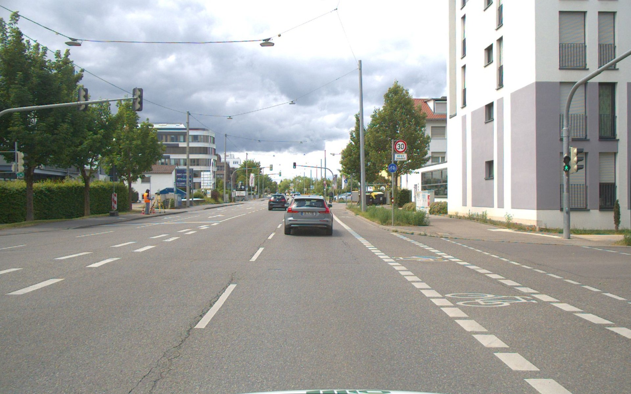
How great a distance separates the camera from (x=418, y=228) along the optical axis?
22.9 m

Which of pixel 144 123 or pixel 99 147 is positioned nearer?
pixel 99 147

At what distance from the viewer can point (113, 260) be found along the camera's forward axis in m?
11.6

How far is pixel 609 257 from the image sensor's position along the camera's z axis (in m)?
13.1

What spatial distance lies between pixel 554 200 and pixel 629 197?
10.8 feet

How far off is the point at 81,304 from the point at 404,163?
2301cm

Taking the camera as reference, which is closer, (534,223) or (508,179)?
(534,223)

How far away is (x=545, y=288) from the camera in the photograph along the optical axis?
8.80 metres

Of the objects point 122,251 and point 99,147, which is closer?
point 122,251

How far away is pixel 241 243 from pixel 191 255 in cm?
351

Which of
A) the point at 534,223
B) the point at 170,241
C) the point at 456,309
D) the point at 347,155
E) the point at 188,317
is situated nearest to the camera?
the point at 188,317

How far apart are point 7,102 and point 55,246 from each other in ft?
52.3

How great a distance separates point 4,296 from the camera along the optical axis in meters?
7.65

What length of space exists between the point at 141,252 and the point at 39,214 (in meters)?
24.9

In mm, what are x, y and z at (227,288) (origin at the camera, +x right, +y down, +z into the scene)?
(-1494, 1449, 8484)

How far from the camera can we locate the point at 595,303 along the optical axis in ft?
24.9

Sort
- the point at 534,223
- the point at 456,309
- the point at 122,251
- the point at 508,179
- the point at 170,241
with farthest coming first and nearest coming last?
the point at 508,179, the point at 534,223, the point at 170,241, the point at 122,251, the point at 456,309

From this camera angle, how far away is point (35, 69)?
29.8 meters

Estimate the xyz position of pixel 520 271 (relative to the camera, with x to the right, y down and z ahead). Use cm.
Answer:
(404, 149, 1071)

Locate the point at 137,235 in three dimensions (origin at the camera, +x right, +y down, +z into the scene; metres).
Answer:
(-6.53, 1.41, 18.90)

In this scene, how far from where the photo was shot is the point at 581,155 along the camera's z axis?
737 inches

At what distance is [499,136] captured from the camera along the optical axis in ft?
86.9

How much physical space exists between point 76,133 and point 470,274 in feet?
84.2
